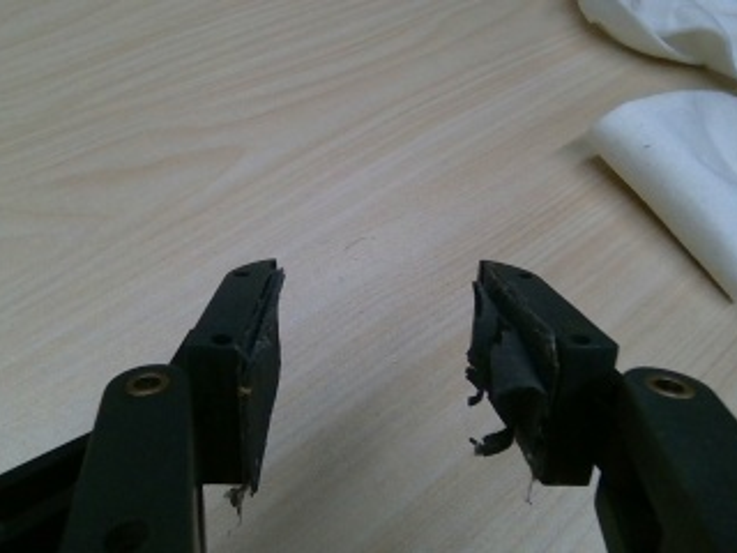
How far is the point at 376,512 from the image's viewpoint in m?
0.126

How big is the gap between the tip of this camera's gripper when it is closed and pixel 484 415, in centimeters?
5.3

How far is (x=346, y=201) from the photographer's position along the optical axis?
180mm

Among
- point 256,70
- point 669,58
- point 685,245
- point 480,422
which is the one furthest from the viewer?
point 669,58

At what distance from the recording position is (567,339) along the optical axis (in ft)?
0.249

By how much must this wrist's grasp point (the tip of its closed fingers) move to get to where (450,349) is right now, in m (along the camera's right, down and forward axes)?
(0.022, 0.015, 0.040)

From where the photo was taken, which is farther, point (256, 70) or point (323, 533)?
point (256, 70)

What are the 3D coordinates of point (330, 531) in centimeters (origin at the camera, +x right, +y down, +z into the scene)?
(-0.9, 6.2, 12.1)

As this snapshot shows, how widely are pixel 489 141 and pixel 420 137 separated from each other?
0.096 ft

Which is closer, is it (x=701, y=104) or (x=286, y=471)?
(x=286, y=471)

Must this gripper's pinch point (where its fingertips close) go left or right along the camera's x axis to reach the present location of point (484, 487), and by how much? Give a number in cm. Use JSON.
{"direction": "right", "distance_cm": 2.8}

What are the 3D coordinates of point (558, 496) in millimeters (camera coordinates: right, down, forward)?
(50, 58, 135)

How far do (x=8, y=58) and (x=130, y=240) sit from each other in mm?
114

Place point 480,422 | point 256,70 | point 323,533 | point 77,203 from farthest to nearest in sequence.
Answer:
point 256,70 → point 77,203 → point 480,422 → point 323,533

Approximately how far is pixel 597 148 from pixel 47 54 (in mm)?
233

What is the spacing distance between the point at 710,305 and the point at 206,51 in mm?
223

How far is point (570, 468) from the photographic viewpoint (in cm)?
7.9

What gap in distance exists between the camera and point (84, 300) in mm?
144

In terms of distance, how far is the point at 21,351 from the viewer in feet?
0.437

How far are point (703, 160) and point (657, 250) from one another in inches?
1.66

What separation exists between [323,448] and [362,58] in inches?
6.92

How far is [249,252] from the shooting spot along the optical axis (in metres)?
0.163

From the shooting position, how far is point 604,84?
9.66 inches

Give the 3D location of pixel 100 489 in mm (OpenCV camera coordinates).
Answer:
(-29, 23, 51)

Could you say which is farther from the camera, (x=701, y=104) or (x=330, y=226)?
(x=701, y=104)

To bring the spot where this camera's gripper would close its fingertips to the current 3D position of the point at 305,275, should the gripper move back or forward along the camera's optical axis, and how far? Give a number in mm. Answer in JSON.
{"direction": "forward", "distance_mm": 47}

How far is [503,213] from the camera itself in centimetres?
18.9
